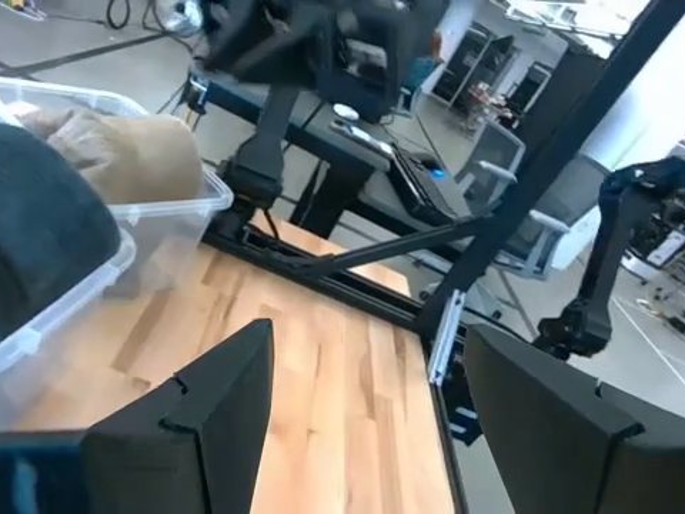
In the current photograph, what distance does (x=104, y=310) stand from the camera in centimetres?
52.3

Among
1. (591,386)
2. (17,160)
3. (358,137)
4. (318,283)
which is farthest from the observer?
(358,137)

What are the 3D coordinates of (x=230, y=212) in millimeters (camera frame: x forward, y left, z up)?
(700, 171, 68)

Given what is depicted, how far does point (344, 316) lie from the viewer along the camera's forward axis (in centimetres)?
74.9

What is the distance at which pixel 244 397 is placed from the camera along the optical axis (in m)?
0.077

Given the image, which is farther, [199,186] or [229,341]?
[199,186]

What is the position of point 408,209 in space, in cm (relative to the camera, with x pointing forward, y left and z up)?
(109.4, -15.5, 11.2)

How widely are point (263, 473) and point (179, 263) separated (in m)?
0.270

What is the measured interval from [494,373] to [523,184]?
0.614 meters

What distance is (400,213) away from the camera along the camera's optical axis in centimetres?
107.4

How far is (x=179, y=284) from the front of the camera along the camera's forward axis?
0.616m

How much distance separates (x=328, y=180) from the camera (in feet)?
3.438

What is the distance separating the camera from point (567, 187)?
2.618 metres

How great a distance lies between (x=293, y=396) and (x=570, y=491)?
20.42 inches

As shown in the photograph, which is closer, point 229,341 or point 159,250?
point 229,341

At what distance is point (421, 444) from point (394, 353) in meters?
0.165

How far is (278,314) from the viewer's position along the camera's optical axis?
2.203 ft

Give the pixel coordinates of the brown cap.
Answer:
(129, 152)
